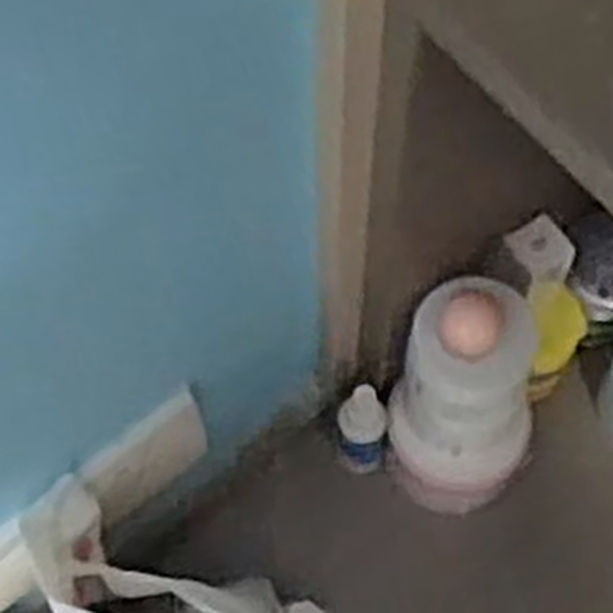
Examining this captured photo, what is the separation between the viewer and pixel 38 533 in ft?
2.117

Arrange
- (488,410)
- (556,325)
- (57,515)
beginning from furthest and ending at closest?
(556,325)
(488,410)
(57,515)

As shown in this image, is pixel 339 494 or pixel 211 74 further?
pixel 339 494

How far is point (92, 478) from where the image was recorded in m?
0.660

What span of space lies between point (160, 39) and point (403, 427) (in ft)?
0.890

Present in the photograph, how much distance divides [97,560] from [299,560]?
0.187 metres

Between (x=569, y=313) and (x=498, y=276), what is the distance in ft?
0.303

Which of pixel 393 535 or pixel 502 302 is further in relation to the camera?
pixel 393 535

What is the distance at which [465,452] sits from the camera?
0.776 m

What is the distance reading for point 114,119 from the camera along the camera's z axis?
74.6 centimetres

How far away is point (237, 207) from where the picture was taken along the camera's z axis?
78.6 centimetres

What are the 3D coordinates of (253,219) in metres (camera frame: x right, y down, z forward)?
(-0.032, -0.054, 0.792)

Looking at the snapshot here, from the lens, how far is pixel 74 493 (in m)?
0.667

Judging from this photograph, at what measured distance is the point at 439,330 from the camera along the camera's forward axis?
685 mm

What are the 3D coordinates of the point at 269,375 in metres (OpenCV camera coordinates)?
(-0.023, 0.044, 0.832)

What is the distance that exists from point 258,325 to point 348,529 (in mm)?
146

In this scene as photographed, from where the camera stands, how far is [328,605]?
82.3 cm

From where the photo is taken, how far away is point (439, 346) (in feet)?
2.291

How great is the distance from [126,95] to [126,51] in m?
0.026

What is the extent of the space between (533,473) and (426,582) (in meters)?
0.100

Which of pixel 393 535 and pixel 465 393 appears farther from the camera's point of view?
pixel 393 535

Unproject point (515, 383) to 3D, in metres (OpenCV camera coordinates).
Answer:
(0.118, 0.044, 0.724)

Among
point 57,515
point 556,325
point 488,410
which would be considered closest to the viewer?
point 57,515
